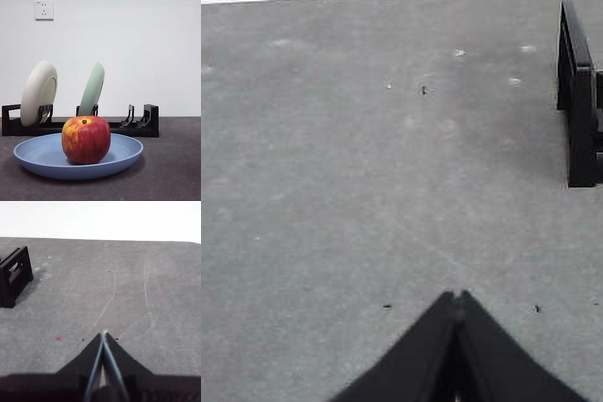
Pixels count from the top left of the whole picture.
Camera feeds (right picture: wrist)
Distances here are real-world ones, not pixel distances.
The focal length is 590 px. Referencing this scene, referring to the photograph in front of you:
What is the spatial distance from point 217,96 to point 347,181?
0.19 meters

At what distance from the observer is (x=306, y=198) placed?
0.37 meters

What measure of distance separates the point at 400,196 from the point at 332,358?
122 mm

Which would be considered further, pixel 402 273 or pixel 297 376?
pixel 402 273

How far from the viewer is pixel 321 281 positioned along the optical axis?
0.31m

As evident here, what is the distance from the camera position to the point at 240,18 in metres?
0.68

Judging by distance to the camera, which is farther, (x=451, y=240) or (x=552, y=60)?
(x=552, y=60)

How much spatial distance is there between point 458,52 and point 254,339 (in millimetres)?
349

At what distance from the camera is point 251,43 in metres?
0.61

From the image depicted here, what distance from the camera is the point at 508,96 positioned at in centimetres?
45.6

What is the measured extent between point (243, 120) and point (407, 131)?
13.2 centimetres

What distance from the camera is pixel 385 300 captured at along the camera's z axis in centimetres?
29.1

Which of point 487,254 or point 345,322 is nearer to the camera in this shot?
point 345,322

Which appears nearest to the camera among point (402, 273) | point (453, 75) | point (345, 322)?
point (345, 322)

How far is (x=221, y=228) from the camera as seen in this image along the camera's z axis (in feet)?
1.16

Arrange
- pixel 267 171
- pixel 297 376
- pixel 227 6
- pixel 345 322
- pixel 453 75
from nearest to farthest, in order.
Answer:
pixel 297 376, pixel 345 322, pixel 267 171, pixel 453 75, pixel 227 6

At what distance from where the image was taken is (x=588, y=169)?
344 mm

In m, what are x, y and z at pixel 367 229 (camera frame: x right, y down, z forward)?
(-0.020, 0.016, 0.339)

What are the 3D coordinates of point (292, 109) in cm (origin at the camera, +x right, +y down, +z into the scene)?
(-8.6, -7.3, 47.4)

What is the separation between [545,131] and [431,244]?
0.14 metres

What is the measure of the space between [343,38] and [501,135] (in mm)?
255

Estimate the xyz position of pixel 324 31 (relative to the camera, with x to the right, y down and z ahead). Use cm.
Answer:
(-8.0, -17.6, 61.6)

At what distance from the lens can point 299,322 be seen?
287 mm
